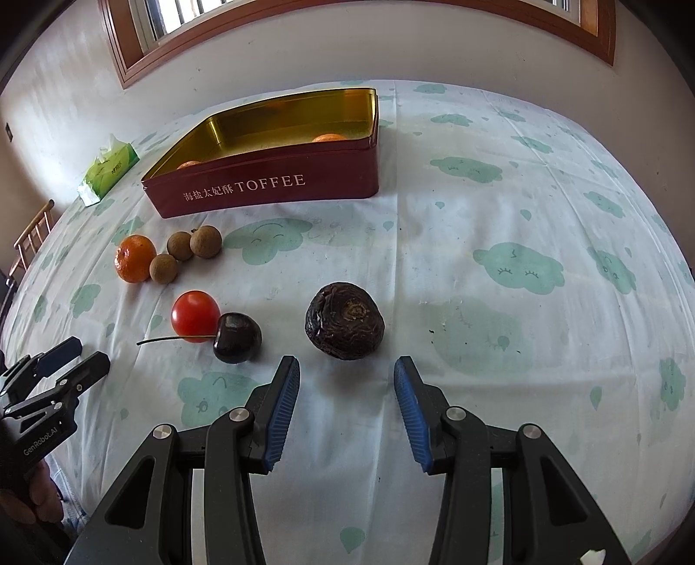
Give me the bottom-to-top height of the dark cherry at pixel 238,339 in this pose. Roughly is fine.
2 cm
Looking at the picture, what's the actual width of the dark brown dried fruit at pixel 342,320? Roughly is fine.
4 cm
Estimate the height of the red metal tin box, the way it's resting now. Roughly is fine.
5 cm
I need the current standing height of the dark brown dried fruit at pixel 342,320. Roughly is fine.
3 cm
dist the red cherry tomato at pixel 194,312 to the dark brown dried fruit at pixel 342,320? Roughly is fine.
8 cm
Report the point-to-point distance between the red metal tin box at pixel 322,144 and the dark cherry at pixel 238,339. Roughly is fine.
14 cm
